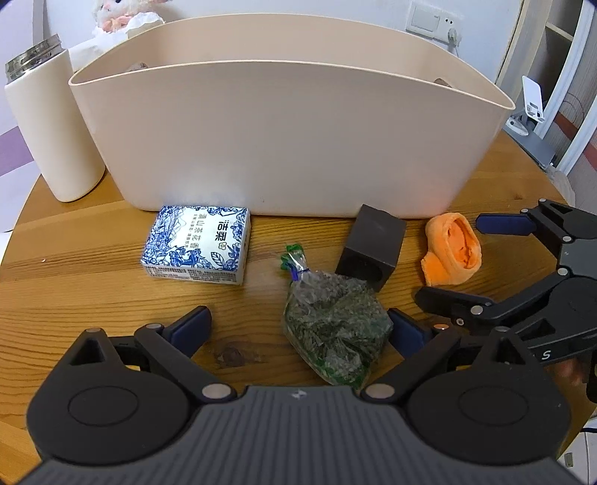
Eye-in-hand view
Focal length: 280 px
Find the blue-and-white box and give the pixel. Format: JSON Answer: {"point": [198, 244]}
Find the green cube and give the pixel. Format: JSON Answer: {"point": null}
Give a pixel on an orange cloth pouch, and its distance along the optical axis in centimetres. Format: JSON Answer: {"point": [453, 248], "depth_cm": 17}
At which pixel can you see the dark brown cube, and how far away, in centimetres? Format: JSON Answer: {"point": [371, 246], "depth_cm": 15}
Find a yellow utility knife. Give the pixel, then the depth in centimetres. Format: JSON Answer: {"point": null, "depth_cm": null}
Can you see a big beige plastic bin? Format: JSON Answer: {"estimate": true}
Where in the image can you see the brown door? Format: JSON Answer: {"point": null}
